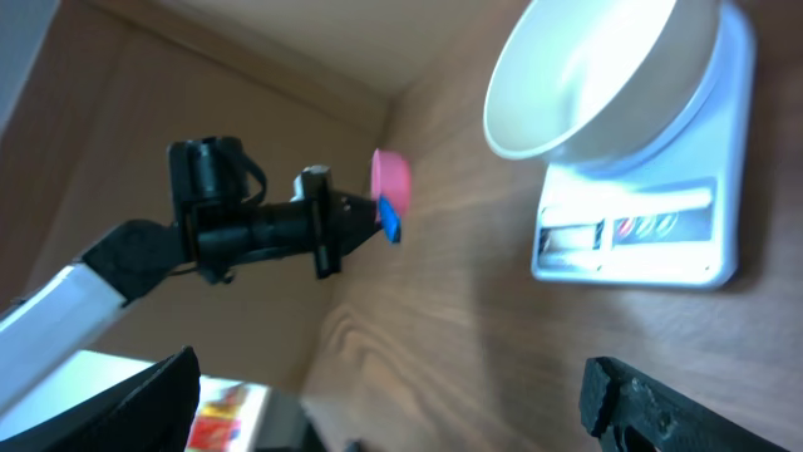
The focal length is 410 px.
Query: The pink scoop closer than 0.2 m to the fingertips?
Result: no
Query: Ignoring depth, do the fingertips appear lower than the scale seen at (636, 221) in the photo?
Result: yes
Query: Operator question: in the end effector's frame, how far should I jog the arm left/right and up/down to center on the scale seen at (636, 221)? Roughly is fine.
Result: right 0.16 m, down 0.04 m
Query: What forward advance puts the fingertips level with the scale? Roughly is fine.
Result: 0.18 m
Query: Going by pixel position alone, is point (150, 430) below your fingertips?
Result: yes
